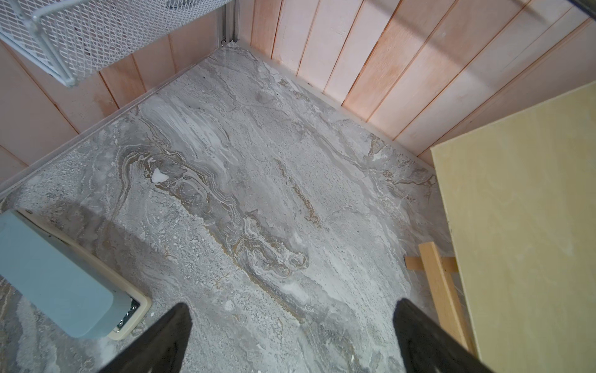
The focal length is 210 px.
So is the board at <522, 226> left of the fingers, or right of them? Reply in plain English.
From what I can see, right.

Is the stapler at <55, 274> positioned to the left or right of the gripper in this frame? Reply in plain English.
The answer is left.

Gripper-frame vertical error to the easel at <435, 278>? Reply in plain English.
The up/down move of the end effector in its own frame that lines it up with the easel at <435, 278> is 11.5 cm down.

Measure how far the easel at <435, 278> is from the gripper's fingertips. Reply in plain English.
roughly 23.9 cm

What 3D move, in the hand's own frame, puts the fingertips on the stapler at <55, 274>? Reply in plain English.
Move 18.9 cm to the left, 4.2 cm down and 5.7 cm forward.

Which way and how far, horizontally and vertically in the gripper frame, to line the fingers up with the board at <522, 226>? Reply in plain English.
The sideways and vertical offset from the gripper's axis to the board at <522, 226> is 23.2 cm to the right and 3.8 cm down.

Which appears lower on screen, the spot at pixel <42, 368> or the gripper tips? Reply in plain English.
The spot at pixel <42, 368> is lower in the image.

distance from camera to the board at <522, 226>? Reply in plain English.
Its depth is about 21.0 cm.

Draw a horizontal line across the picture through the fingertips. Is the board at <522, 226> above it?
Yes.

